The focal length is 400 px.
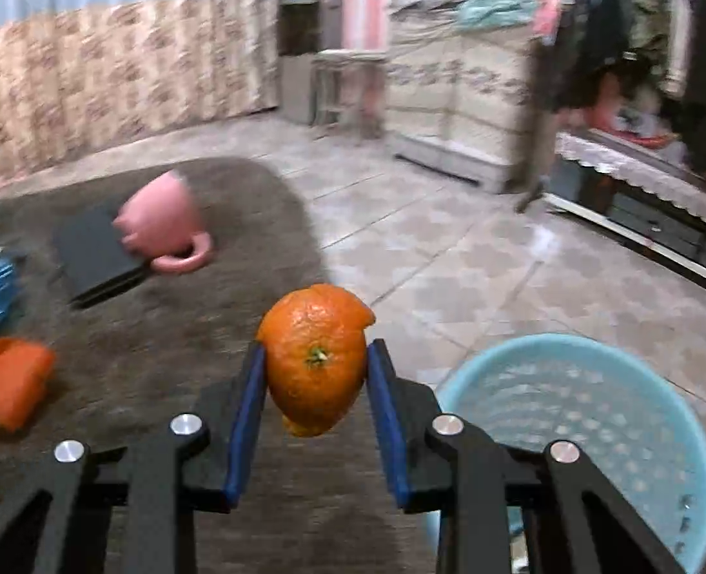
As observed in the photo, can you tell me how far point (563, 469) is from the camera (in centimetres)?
6.4

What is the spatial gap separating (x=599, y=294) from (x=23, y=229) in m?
1.58

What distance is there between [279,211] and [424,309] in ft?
2.47

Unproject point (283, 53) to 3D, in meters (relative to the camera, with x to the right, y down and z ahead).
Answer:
(-0.489, -1.720, 2.542)

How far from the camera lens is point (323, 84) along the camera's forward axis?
246.9 centimetres

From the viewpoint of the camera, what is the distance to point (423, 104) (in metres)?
1.86

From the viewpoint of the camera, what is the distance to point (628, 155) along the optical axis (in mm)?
1429

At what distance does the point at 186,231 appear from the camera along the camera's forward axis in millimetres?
342

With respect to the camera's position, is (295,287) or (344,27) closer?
(295,287)

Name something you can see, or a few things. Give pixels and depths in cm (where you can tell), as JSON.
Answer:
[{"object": "orange plastic bag", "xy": [4, 385], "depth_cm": 18.9}, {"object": "light blue mesh basket", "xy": [590, 423]}]

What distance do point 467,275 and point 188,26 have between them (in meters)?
2.35

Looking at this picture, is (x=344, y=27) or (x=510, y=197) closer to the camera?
(x=510, y=197)

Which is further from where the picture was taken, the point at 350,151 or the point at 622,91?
the point at 350,151

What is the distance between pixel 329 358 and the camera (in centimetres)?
11.2

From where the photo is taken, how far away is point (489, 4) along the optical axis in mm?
1399

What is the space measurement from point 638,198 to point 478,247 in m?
0.87

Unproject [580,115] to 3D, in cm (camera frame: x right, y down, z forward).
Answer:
(122.6, -85.2, 170.3)

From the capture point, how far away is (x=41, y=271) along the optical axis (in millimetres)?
322
